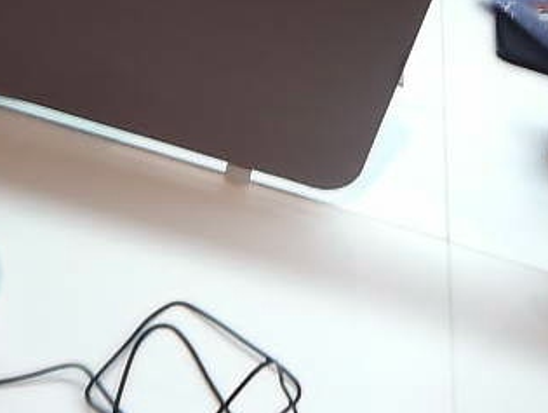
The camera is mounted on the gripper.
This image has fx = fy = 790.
Of point <366, 392> and point <289, 150>, which one is farther from the camera? Answer: point <289, 150>
Point <65, 183> — depth? Roughly is fine. Spell it out. Answer: sixty-five centimetres
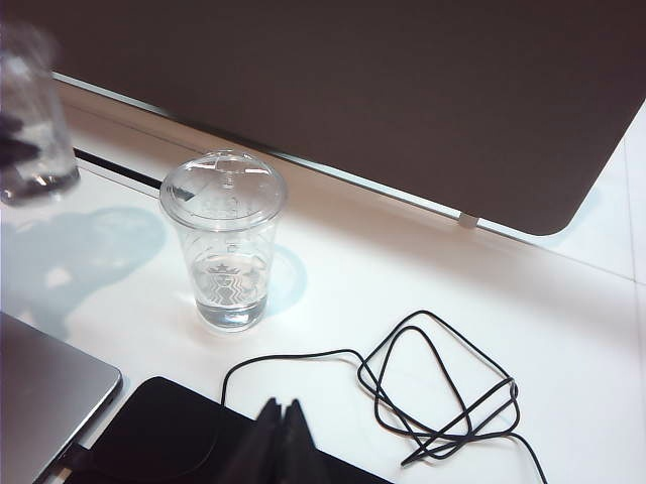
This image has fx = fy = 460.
Of point <548, 425> and point <527, 263>, which one is farther from the camera? Answer: point <527, 263>
Point <226, 103> — depth? Roughly is fine. Spell it out. Answer: sixty centimetres
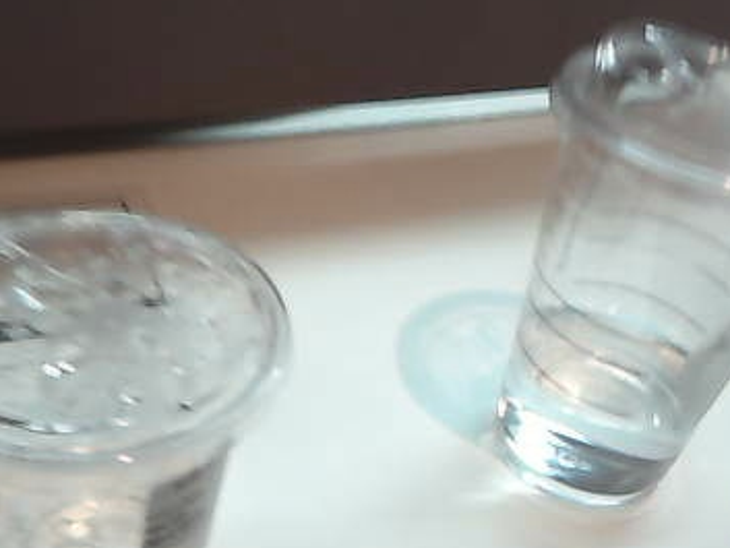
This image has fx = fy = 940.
Of point <563, 298> and point <342, 358>, which one is farther from the camera? Answer: point <342, 358>
Point <356, 393> — depth? Roughly is fine. Spell it out. Answer: thirty-seven centimetres
